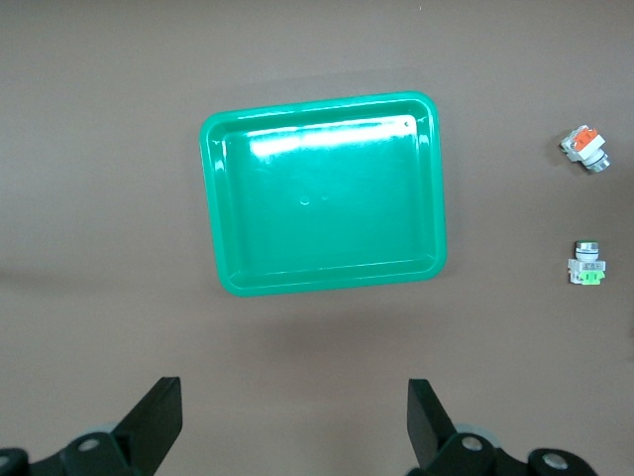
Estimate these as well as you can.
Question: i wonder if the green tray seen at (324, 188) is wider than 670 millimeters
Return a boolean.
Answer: false

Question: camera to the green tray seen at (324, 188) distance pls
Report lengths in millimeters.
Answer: 569 millimeters

